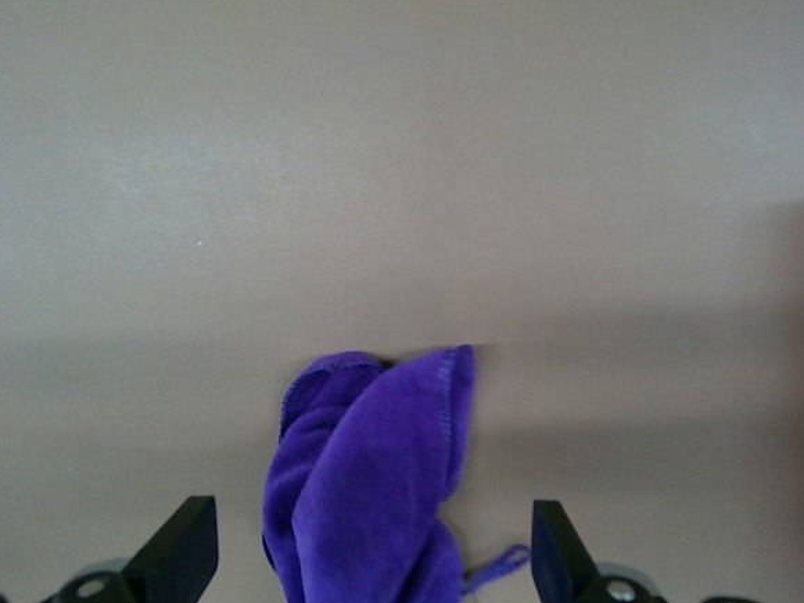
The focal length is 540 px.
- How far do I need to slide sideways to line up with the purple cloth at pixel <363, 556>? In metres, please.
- Should be 0.011 metres left.
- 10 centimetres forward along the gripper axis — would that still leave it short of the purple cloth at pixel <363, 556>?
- No
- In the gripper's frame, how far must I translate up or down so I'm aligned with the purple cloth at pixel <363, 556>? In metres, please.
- It's 0.053 metres down in the gripper's frame.
